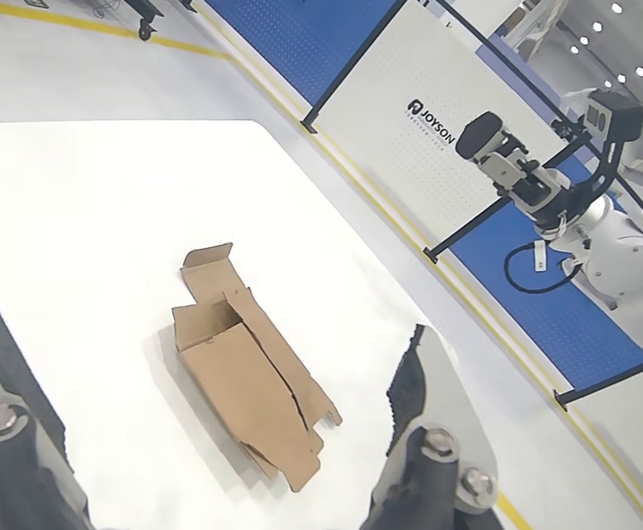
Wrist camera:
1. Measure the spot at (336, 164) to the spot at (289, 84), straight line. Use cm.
Around 74.5 centimeters
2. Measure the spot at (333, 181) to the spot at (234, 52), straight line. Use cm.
Around 146.0 centimeters
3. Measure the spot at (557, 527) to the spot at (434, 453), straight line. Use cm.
Around 257.7 centimeters
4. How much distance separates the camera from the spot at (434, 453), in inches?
Around 3.4 inches
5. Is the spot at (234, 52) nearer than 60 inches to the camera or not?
Nope
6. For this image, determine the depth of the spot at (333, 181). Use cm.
Around 286.6 centimeters
